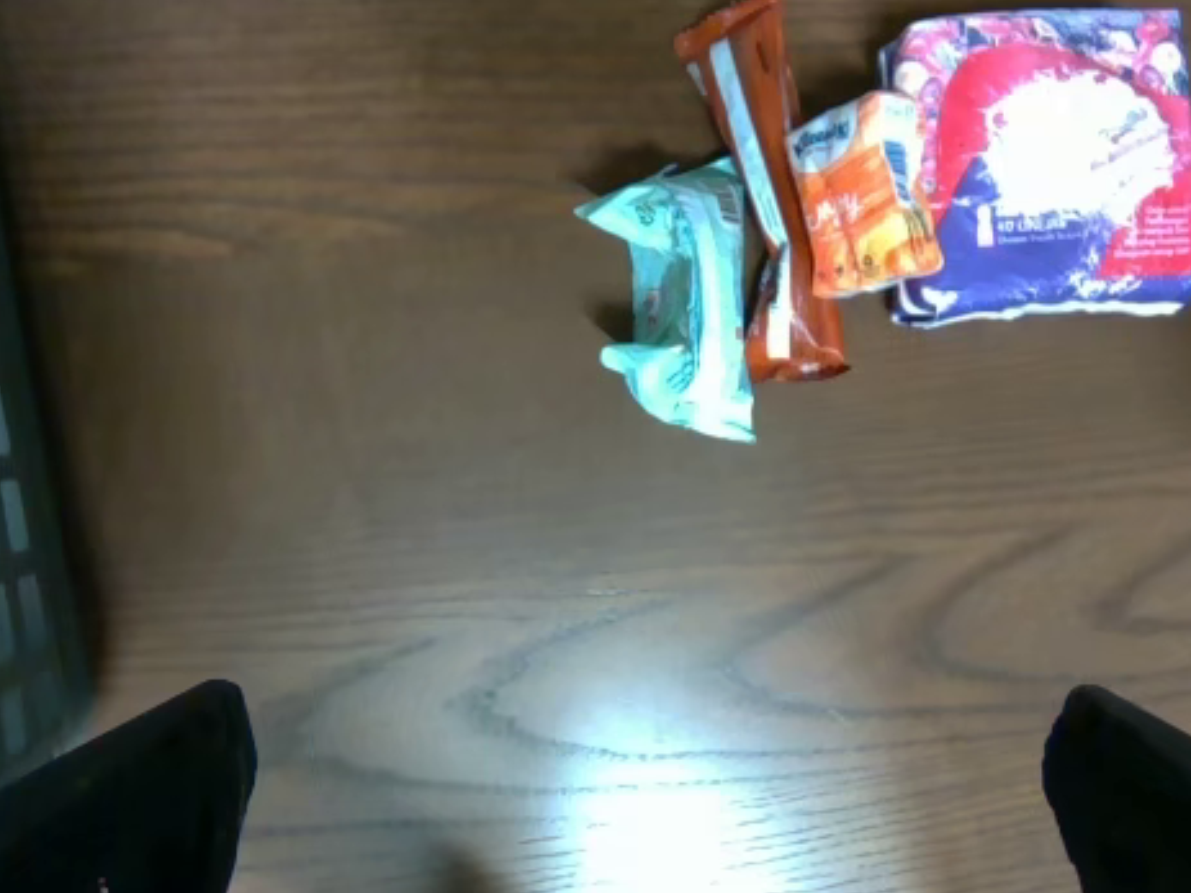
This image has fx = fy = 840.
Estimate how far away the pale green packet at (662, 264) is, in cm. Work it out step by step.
Physical size ~ 10.2 cm
Edge pixels: (658, 174), (670, 423)
Size in pixels = sqrt((670 - 658)**2 + (423 - 174)**2) = 249 px
Distance from the camera = focal length * physical size / size in pixels = 840 * 10.2 / 249 = 34.4 cm
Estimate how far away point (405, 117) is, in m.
0.37
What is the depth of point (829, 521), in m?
0.39
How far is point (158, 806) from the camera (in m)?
0.08
